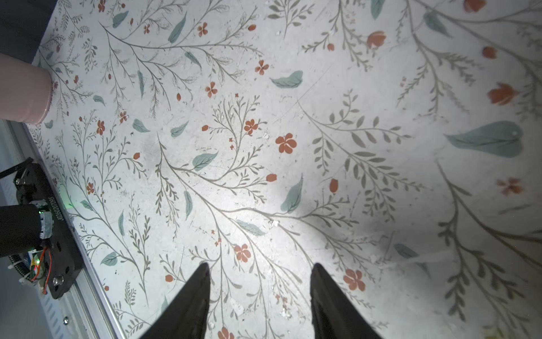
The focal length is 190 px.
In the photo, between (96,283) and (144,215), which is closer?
(144,215)

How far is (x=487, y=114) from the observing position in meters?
0.11

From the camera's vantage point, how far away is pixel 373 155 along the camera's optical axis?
0.13 meters

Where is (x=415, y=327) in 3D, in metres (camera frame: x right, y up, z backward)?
(0.095, -0.094, -0.118)

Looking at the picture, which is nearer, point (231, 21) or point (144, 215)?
point (231, 21)

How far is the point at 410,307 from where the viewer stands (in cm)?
12.0

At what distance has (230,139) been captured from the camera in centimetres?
17.5

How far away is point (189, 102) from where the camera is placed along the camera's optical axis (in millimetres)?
195

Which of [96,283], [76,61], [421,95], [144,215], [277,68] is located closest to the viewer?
[421,95]

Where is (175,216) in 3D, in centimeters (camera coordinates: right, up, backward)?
(-8.9, -4.8, -19.5)

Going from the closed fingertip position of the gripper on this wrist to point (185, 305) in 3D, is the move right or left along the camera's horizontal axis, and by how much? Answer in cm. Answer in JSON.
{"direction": "left", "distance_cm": 2.9}

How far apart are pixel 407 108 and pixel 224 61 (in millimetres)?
154

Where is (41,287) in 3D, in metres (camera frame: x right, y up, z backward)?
(-0.301, -0.155, -0.259)

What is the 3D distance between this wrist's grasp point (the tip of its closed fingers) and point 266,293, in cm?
7.5

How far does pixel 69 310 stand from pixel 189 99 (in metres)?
0.31

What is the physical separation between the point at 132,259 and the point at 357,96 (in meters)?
0.27

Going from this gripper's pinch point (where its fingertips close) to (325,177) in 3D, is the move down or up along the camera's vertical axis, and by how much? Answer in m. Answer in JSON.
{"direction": "up", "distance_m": 0.043}

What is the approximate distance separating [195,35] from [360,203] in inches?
8.41

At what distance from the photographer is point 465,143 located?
11.4 cm

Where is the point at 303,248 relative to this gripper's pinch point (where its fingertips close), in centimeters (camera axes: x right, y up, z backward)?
(3.0, -0.8, -5.1)

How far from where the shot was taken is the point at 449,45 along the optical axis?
0.391 feet

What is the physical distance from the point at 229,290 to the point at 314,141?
0.459 ft

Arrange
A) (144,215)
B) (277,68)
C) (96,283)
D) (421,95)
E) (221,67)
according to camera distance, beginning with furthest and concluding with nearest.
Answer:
1. (96,283)
2. (144,215)
3. (221,67)
4. (277,68)
5. (421,95)

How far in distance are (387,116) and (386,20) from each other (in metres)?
0.06

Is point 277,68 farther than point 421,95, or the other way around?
point 277,68

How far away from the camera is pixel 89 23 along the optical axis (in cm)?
27.3

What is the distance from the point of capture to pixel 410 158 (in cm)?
12.4
